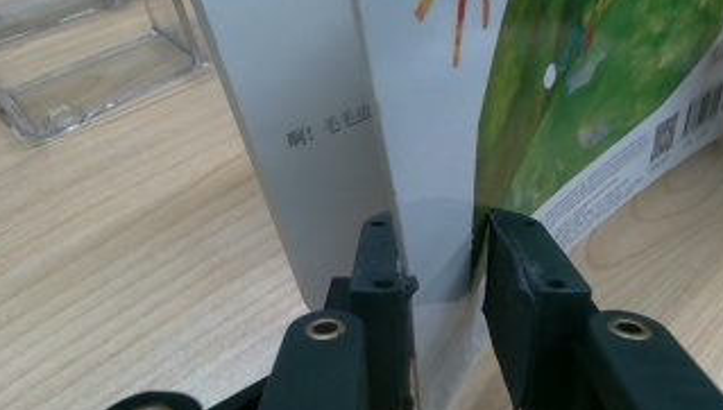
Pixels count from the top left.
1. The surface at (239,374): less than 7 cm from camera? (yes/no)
No.
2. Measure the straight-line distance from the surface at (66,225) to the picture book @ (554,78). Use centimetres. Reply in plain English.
It's about 17.1 cm.
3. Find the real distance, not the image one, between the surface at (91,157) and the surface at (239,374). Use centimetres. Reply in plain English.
About 12.2 cm, straight-line.
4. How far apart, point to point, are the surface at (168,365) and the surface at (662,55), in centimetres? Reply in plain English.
Just about 17.1 cm.
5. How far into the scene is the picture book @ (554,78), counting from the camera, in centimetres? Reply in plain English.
Approximately 9.5 cm.
